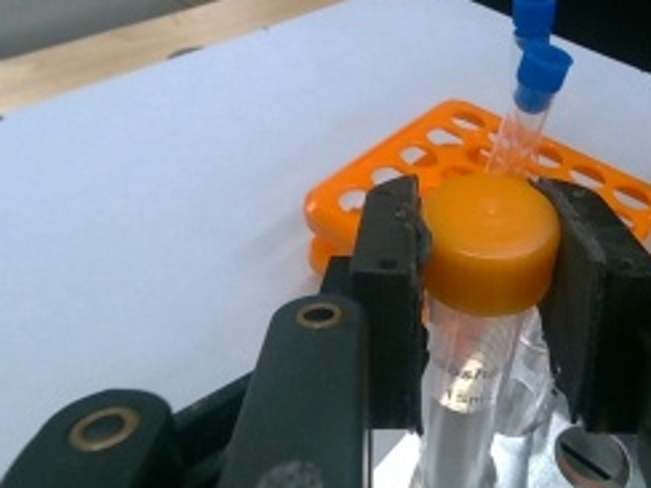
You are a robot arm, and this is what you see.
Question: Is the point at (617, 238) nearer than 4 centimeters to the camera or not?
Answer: no

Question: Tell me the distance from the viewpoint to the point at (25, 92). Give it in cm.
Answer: 42.4

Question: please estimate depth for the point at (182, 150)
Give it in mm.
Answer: 346

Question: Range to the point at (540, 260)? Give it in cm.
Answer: 8.5

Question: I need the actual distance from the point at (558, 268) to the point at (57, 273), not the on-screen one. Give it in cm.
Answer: 24.2

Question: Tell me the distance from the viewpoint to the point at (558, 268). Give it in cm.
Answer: 8.8

